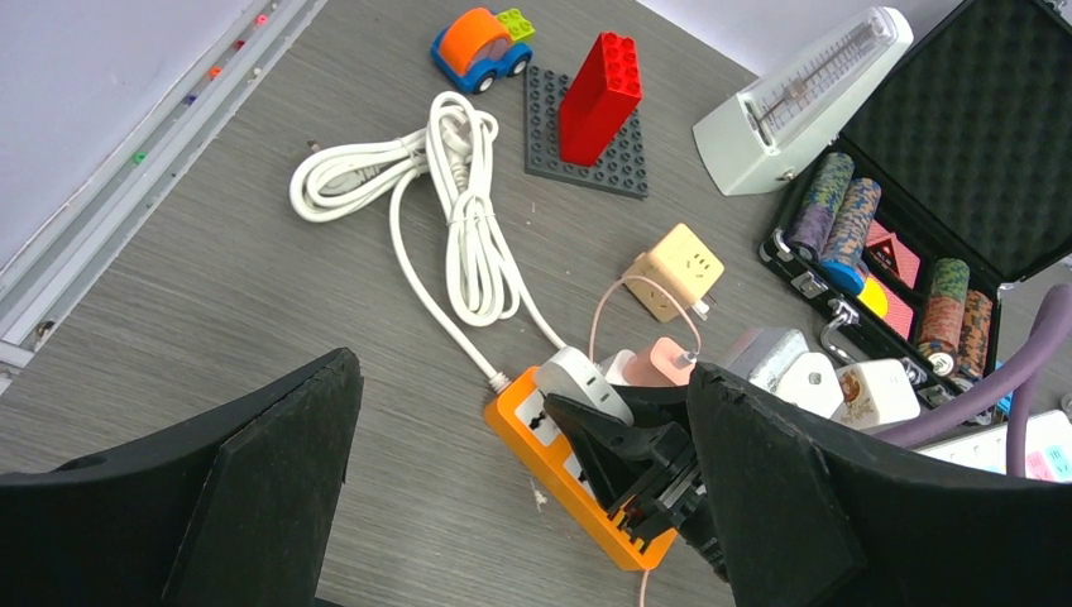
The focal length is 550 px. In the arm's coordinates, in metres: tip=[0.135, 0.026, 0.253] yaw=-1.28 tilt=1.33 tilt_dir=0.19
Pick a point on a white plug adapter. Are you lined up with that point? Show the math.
White plug adapter: at (568, 376)
Where the gripper would land if it went straight down: (389, 482)
Gap right in the picture ≈ 0.085 m
Gap up in the picture ≈ 0.053 m
Picture right, in the arm's axes = (cos(yaw), sin(yaw)) = (cos(-1.28), sin(-1.28)) = (0.287, -0.958)
Picture up, in the arm's axes = (-sin(yaw), cos(yaw)) = (0.958, 0.287)
Move = gap right × picture right + gap up × picture up = 0.085 × (0.287, -0.958) + 0.053 × (0.958, 0.287) = (0.075, -0.066) m
Target = tip + move = (0.135, 0.026) + (0.075, -0.066) = (0.210, -0.040) m
Length of the move = √(0.075² + (-0.066)²) = 0.100 m
Lined up (within 0.02 m)? 0.100 ≥ 0.02, so no
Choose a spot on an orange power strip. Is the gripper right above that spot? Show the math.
Orange power strip: at (537, 443)
Where the gripper would land if it went straight down: (389, 482)
Gap right in the picture ≈ 0.093 m
Gap up in the picture ≈ 0.027 m
Picture right, in the arm's axes = (cos(yaw), sin(yaw)) = (cos(-1.28), sin(-1.28)) = (0.287, -0.958)
Picture up, in the arm's axes = (-sin(yaw), cos(yaw)) = (0.958, 0.287)
Move = gap right × picture right + gap up × picture up = 0.093 × (0.287, -0.958) + 0.027 × (0.958, 0.287) = (0.053, -0.081) m
Target = tip + move = (0.135, 0.026) + (0.053, -0.081) = (0.188, -0.055) m
Length of the move = √(0.053² + (-0.081)²) = 0.097 m
Lined up (within 0.02 m)? 0.097 ≥ 0.02, so no
